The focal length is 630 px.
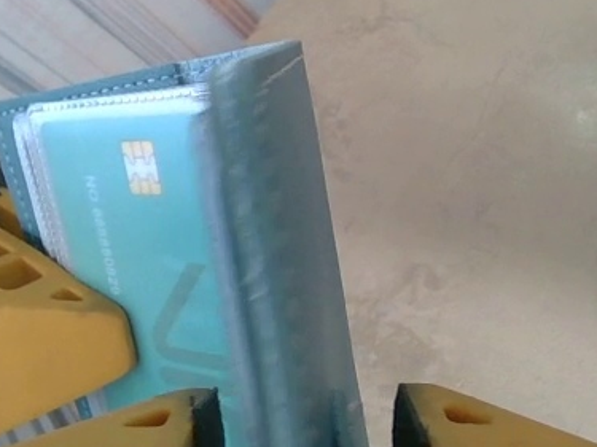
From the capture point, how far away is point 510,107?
1.391 ft

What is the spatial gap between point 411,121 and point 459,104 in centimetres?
4.1

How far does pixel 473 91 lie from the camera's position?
45.3 centimetres

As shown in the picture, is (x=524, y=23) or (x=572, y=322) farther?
(x=524, y=23)

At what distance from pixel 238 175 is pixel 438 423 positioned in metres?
0.040

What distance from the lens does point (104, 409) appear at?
152 mm

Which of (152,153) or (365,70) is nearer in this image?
(152,153)

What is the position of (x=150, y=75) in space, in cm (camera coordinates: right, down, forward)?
(-3.0, -3.0, 12.4)

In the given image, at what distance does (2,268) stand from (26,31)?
1.936 ft

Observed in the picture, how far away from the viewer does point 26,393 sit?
0.138 meters

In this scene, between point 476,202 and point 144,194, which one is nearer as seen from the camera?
point 144,194

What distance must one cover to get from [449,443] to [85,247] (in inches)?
3.71

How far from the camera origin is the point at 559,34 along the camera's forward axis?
0.426m

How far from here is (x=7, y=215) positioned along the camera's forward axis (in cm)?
16.8

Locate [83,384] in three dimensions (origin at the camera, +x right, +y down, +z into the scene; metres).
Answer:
(-0.047, 0.035, 0.140)

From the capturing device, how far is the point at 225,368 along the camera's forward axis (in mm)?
129

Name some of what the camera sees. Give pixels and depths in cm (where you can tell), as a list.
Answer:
- card holder (268, 225)
- teal card (140, 256): 13.0 cm

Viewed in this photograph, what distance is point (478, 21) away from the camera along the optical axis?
48.7 centimetres
